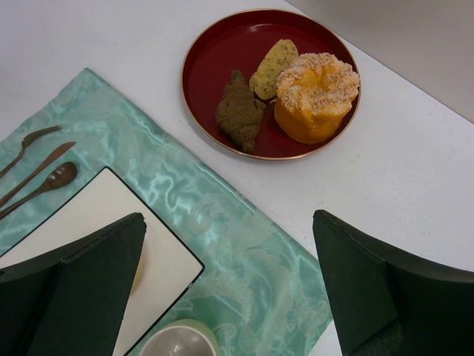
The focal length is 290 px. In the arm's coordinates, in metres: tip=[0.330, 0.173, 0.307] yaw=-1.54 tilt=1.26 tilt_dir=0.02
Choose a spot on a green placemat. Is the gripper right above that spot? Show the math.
Green placemat: at (259, 294)
Spot straight below the gripper: (227, 269)
Gap right in the picture ~ 0.043 m
Gap up in the picture ~ -0.033 m
Picture right, in the arm's axes = (cos(yaw), sin(yaw)) = (cos(-1.54), sin(-1.54)) = (0.031, -1.000)
Picture up, in the arm's axes = (-sin(yaw), cos(yaw)) = (1.000, 0.031)
Move = gap right * picture right + gap up * picture up = 0.043 * (0.031, -1.000) + (-0.033) * (1.000, 0.031) = (-0.032, -0.044) m
Target = tip + move = (0.330, 0.173) + (-0.032, -0.044) = (0.298, 0.129) m
Length of the move = sqrt((-0.032)**2 + (-0.044)**2) = 0.054 m
Lined up (within 0.02 m)? 0.054 >= 0.02, so no
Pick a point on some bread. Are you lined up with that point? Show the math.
Bread: at (318, 88)
Spot straight below the gripper: (227, 269)
Gap right in the picture ~ 0.136 m
Gap up in the picture ~ 0.255 m
Picture right, in the arm's axes = (cos(yaw), sin(yaw)) = (cos(-1.54), sin(-1.54)) = (0.031, -1.000)
Picture up, in the arm's axes = (-sin(yaw), cos(yaw)) = (1.000, 0.031)
Move = gap right * picture right + gap up * picture up = 0.136 * (0.031, -1.000) + 0.255 * (1.000, 0.031) = (0.259, -0.128) m
Target = tip + move = (0.330, 0.173) + (0.259, -0.128) = (0.589, 0.045) m
Length of the move = sqrt(0.259**2 + (-0.128)**2) = 0.289 m
Lined up (within 0.02 m)? 0.289 >= 0.02, so no
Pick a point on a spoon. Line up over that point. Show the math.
Spoon: at (64, 173)
Spot straight below the gripper: (227, 269)
Gap right in the picture ~ -0.245 m
Gap up in the picture ~ 0.137 m
Picture right, in the arm's axes = (cos(yaw), sin(yaw)) = (cos(-1.54), sin(-1.54)) = (0.031, -1.000)
Picture up, in the arm's axes = (-sin(yaw), cos(yaw)) = (1.000, 0.031)
Move = gap right * picture right + gap up * picture up = -0.245 * (0.031, -1.000) + 0.137 * (1.000, 0.031) = (0.129, 0.249) m
Target = tip + move = (0.330, 0.173) + (0.129, 0.249) = (0.459, 0.422) m
Length of the move = sqrt(0.129**2 + 0.249**2) = 0.280 m
Lined up before moving (within 0.02 m)? 0.280 >= 0.02, so no
